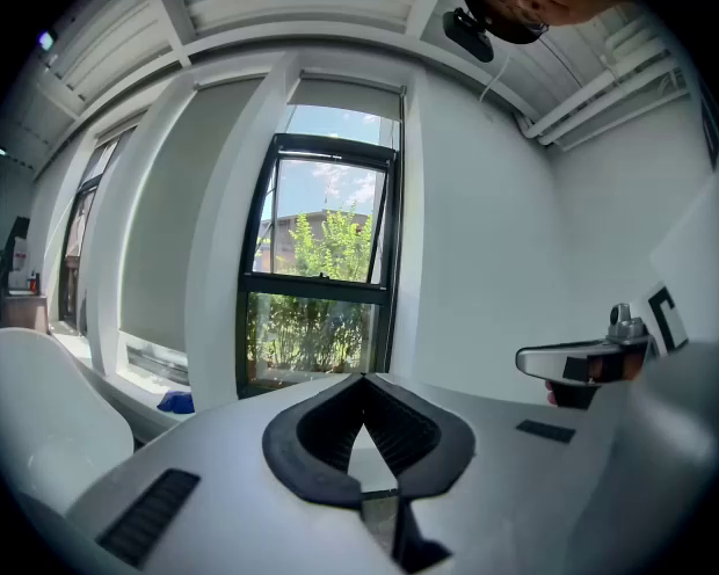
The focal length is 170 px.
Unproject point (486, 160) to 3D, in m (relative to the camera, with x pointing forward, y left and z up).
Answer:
(0.670, -0.653, 0.661)

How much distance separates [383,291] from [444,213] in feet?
1.50

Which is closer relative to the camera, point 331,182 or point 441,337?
point 441,337

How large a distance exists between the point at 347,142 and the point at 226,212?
2.479 ft

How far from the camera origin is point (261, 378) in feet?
2.94

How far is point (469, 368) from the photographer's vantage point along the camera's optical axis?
2.097 feet

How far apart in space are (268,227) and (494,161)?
1.33 meters

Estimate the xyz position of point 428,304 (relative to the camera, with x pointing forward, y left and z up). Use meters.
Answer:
(0.622, -0.255, -0.062)

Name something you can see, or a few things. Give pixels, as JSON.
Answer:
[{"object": "screen", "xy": [343, 97]}]

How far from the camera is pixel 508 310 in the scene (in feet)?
2.18

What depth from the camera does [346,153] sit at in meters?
0.86

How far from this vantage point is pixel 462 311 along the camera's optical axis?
0.64 meters

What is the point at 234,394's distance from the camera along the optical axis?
0.69 meters

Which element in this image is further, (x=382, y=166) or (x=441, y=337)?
(x=382, y=166)

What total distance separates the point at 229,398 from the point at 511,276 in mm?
1444

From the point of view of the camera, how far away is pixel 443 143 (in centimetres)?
64.6

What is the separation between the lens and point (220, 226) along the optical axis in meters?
0.54
